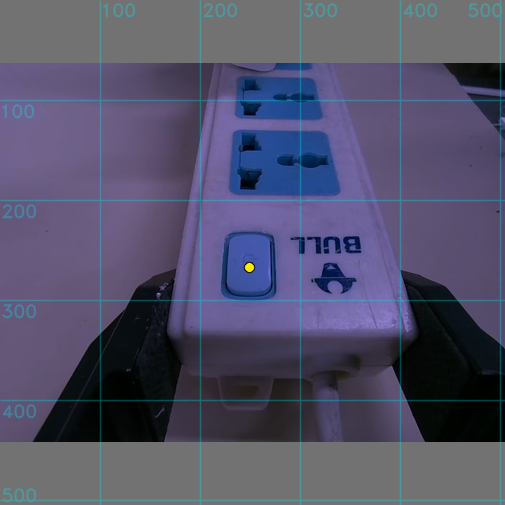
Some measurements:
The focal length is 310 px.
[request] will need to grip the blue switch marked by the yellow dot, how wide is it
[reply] 0.4 in
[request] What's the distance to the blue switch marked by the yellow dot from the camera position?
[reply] 3.0 in
